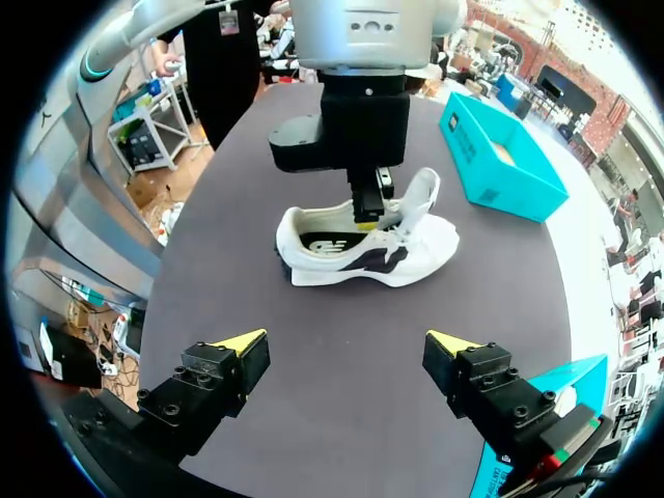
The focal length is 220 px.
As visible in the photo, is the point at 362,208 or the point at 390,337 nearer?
the point at 362,208

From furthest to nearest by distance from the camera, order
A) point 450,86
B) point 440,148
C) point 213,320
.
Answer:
point 450,86 > point 440,148 > point 213,320

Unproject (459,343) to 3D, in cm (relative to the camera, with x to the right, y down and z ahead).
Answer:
(5.3, 4.3, 8.9)

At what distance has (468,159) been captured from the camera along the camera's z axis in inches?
17.11

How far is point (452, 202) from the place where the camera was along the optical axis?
0.437 meters

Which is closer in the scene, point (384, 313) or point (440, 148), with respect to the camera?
point (384, 313)

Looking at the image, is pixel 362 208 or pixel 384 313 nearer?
pixel 362 208

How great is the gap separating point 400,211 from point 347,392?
264 mm

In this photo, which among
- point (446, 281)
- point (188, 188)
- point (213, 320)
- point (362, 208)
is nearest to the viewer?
point (362, 208)

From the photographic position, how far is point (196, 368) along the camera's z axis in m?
0.060

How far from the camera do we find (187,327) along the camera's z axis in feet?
0.910

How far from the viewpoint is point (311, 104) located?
58.6 cm

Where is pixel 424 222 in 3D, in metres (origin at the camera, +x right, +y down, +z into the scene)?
(0.119, -0.050, 0.318)

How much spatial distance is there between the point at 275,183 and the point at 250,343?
1.291ft

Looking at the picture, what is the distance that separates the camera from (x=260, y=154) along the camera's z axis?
45.8 centimetres

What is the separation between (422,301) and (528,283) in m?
0.289

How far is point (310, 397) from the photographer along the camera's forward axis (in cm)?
25.8

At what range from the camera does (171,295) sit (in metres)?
0.296

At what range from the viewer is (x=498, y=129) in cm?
54.7

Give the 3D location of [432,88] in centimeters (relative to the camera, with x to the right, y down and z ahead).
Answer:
(96.9, -190.4, 182.5)

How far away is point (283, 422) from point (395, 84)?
1.306 ft

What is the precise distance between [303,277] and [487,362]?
0.278m

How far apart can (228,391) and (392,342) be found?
279 millimetres
